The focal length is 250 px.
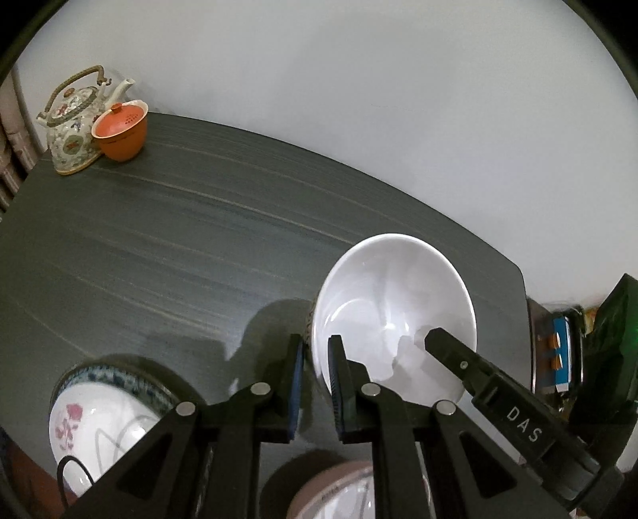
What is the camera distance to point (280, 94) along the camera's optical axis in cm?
29.5

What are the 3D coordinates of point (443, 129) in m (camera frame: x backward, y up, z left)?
(-0.311, 0.240, -0.209)

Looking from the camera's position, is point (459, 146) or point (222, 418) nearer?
point (222, 418)

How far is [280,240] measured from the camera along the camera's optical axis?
28.5 centimetres

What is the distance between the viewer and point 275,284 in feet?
0.865

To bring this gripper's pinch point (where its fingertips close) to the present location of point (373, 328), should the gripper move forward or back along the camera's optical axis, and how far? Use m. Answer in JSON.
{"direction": "forward", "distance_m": 0.049}

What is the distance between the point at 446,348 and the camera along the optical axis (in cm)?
14.3

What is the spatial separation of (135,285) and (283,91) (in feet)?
1.083

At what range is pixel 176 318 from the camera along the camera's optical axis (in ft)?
0.703

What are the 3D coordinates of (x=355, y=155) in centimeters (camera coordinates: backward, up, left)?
(-39.3, 21.1, -6.9)

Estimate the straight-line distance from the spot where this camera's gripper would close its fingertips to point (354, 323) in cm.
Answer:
5.1

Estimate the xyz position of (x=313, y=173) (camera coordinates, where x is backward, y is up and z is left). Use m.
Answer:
(-0.344, 0.151, 0.005)

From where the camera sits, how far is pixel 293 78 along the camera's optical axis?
26.8cm

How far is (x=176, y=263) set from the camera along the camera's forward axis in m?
0.233

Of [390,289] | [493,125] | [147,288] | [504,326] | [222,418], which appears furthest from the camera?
[504,326]

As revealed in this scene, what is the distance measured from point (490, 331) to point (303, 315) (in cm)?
36.6

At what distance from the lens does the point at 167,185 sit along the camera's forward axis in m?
0.259

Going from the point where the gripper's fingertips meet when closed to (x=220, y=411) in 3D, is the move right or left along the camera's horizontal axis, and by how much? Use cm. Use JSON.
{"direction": "left", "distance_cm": 3.1}

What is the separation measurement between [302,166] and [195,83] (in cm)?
23.5

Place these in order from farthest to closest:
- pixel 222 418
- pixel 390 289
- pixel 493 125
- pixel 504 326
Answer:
pixel 504 326 > pixel 493 125 > pixel 390 289 > pixel 222 418

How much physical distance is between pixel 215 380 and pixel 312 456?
0.129 m

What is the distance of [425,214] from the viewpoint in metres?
0.404

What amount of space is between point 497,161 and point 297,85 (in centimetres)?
38.0

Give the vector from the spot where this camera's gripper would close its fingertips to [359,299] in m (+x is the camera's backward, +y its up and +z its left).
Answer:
(-0.046, 0.017, -0.032)

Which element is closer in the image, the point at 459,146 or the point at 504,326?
the point at 459,146

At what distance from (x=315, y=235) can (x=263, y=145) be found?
0.564 feet

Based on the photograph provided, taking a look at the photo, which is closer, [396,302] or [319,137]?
[396,302]
